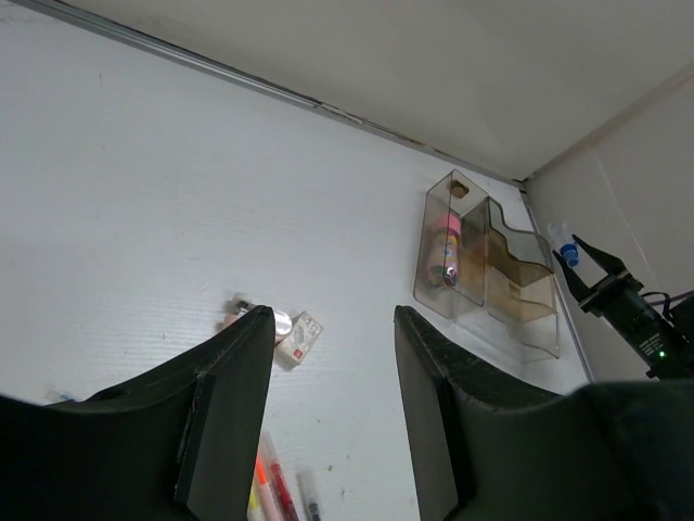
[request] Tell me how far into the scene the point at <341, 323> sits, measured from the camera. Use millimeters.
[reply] approximately 510 mm
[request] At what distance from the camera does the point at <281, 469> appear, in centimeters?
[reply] approximately 39.8 cm
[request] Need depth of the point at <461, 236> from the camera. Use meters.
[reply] approximately 0.702 m
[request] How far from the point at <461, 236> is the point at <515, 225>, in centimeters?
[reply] approximately 23.4 cm
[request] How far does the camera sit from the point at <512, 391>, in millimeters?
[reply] approximately 73 mm
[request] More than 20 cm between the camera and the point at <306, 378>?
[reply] yes
